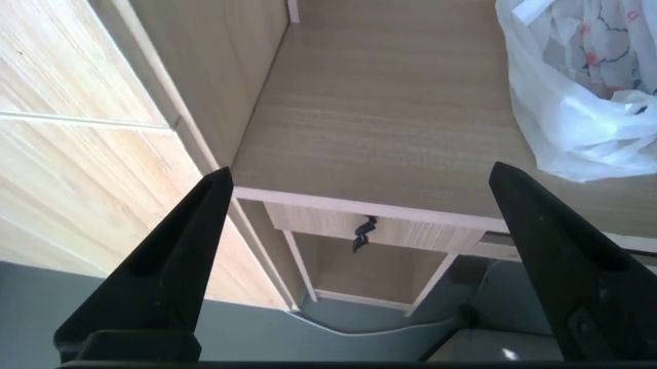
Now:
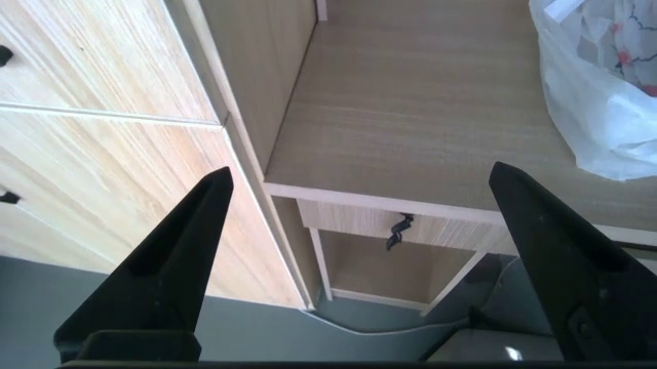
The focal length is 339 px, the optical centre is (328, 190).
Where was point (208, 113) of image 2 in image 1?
[156, 117]
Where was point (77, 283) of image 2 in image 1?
[63, 285]
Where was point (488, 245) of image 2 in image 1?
[457, 247]
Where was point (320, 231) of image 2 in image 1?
[293, 233]
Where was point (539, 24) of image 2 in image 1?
[505, 26]
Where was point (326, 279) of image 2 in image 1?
[308, 280]
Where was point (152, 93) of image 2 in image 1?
[98, 98]
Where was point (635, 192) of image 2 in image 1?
[595, 193]
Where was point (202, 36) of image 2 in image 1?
[141, 41]
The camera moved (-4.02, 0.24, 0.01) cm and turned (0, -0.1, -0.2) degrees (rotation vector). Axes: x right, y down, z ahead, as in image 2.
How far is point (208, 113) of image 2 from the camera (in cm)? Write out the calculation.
In image 1: (156, 117)
Lens distortion: small
Without the rotation = (156, 117) rotated by (0, 0.1, 0.2) degrees = (157, 116)
Disparity in x = 157 − 208 = -51 px
Pixels from centre = 157 − 328 = -171 px
Depth = (focal length × move right − pixels from centre × move ahead) / disparity = (339 × (-4.02) − (-171) × 0.01) / (-51) = (-1362.78 − (-1.71)) / (-51) = -1361.07 / (-51) = 26.7 cm
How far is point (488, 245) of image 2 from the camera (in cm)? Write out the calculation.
In image 1: (457, 247)
Lens distortion: small
Without the rotation = (457, 247) rotated by (0, 0.1, 0.2) degrees = (457, 247)
Disparity in x = 457 − 488 = -31 px
Pixels from centre = 457 − 328 = 129 px
Depth = (focal length × move right − pixels from centre × move ahead) / disparity = (339 × (-4.02) − 129 × 0.01) / (-31) = (-1362.78 − 1.29) / (-31) = -1364.07 / (-31) = 44.0 cm
